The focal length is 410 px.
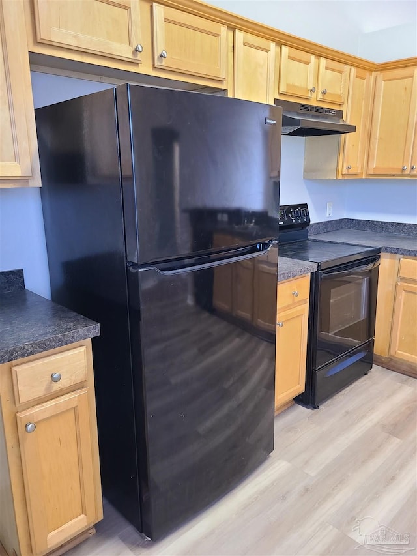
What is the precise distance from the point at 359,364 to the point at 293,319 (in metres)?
0.87

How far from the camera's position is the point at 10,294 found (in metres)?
1.71

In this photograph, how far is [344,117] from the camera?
277cm

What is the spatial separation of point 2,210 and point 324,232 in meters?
2.43

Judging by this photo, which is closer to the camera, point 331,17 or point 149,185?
point 149,185

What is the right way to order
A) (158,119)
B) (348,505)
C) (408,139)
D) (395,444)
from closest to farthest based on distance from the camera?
(158,119) < (348,505) < (395,444) < (408,139)

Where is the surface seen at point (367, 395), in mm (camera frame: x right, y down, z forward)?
(1026, 758, 2621)

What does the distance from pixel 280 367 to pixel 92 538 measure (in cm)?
117

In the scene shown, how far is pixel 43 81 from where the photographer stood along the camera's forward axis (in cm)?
168

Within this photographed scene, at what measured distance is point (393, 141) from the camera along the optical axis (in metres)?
2.89

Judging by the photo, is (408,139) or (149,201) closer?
(149,201)

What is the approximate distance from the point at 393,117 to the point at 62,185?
7.88ft

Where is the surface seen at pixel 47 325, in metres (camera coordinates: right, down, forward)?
(-0.53, 0.16, 1.35)

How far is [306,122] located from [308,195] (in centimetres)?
91

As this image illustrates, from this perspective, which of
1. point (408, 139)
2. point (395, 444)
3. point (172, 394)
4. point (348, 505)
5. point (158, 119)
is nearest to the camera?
point (158, 119)

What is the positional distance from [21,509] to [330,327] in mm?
1779

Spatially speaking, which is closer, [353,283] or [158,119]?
[158,119]

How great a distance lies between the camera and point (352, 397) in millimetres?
2598

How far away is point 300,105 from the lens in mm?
2355

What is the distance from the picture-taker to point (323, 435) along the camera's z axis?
2223 mm

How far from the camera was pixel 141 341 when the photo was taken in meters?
1.35

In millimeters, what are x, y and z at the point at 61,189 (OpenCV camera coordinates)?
(-570, -343, 1571)

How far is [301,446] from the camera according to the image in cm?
213
